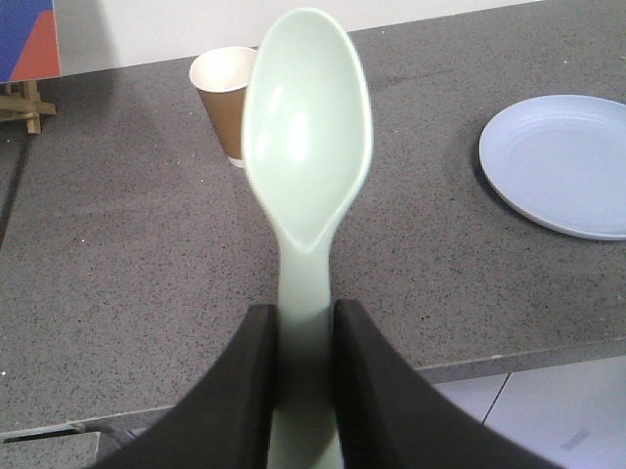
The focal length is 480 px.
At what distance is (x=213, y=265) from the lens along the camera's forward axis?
527 millimetres

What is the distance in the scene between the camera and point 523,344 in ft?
1.423

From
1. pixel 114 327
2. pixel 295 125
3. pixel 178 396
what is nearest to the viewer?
pixel 295 125

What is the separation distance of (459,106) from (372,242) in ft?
0.853

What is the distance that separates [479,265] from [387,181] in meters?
0.149

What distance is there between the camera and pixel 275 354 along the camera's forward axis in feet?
0.351

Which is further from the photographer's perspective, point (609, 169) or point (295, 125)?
point (609, 169)

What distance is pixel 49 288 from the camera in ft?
1.733

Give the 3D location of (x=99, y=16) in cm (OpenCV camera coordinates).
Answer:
(-31.6, -30.8, 75.1)

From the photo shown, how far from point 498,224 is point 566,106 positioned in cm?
20.0

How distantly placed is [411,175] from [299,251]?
0.485 metres

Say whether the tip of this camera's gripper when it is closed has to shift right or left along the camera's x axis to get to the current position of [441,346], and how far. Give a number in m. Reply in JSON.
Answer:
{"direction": "right", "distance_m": 0.126}

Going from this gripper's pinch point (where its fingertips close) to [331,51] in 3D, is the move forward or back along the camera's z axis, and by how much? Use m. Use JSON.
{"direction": "forward", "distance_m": 0.026}

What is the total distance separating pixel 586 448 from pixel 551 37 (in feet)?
2.090

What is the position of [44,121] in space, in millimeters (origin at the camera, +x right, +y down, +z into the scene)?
(-392, -140, 734)

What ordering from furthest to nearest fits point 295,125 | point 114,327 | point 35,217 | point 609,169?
point 35,217 > point 609,169 > point 114,327 > point 295,125

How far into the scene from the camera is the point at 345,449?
0.099 m

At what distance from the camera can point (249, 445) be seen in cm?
6.4

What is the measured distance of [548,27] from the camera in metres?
0.756

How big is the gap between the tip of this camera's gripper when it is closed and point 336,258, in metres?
0.397

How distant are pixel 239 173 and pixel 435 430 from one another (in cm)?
56.1

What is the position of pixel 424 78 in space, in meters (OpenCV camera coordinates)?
(0.177, -0.199, 0.708)

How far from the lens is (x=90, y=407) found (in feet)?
1.433

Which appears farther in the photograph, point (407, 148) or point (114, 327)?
point (407, 148)

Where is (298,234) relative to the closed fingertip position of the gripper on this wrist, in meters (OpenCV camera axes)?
(-0.001, -0.025, 0.002)

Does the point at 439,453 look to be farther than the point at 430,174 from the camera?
No

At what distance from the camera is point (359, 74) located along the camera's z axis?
0.473 ft
